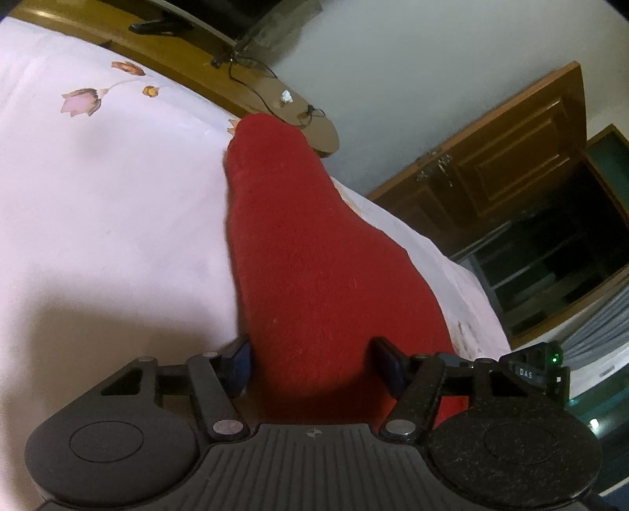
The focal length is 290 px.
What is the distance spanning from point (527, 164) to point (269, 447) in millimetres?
1702

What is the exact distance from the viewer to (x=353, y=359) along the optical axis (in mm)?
132

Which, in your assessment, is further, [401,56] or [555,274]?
[555,274]

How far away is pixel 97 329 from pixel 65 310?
15 mm

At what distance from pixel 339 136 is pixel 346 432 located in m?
1.157

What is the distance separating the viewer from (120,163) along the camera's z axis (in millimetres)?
123

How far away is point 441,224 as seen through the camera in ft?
4.863

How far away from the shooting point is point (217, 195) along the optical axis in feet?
0.576

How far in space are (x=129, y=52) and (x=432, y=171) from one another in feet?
3.871

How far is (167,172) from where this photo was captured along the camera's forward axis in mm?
149

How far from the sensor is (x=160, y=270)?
11.8 centimetres

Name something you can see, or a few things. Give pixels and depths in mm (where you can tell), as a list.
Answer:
- small red knit garment [315,255]
- wooden door [503,157]: 1133 mm
- wooden bench [236,75]: 556 mm
- pale pink flowered bedsheet [110,203]: 110 mm

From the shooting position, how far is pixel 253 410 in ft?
0.393

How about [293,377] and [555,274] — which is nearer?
[293,377]

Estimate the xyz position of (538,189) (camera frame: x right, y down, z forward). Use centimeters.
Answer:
(136.7, -46.9, 137.1)

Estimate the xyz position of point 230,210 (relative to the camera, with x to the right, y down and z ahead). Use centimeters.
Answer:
(-5.4, -3.5, 17.8)

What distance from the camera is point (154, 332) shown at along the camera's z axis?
103 mm
